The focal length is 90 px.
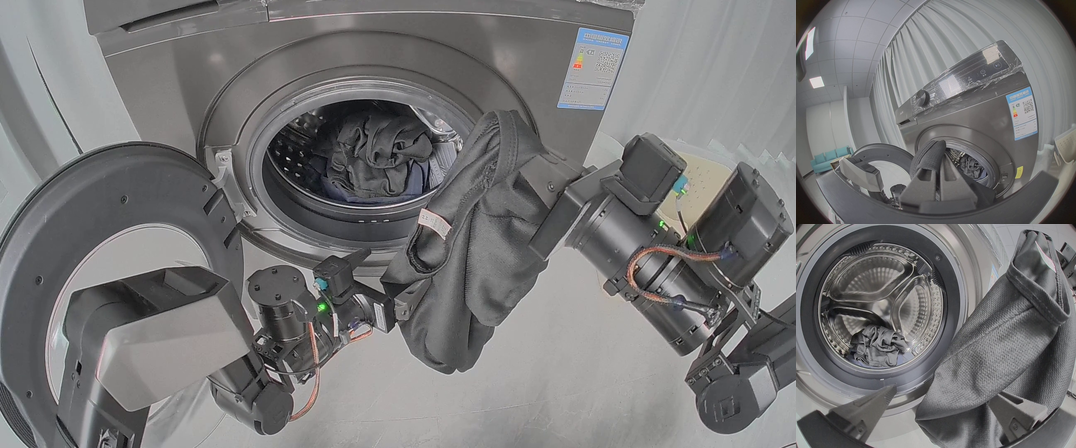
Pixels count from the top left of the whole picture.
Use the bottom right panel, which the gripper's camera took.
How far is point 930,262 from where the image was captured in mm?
167

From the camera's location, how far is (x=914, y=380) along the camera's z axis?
0.191m

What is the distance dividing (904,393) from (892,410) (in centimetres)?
6.3

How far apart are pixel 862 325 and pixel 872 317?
0.060m

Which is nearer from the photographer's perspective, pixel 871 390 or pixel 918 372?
pixel 871 390

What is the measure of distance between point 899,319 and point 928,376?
0.304m

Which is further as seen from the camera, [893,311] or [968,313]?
[893,311]

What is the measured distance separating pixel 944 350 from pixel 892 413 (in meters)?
0.218

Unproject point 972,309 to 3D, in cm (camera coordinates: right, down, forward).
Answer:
(9.8, -7.4, 22.6)

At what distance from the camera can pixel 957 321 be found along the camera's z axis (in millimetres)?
206

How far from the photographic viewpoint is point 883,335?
0.246 metres

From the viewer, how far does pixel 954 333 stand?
21.3 centimetres

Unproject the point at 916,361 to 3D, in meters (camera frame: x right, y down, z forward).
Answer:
(-0.056, 0.073, 0.246)

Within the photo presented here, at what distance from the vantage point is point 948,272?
6.37 inches

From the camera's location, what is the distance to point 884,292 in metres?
0.314

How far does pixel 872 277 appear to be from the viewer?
0.267 meters

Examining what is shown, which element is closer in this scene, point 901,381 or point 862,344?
point 901,381
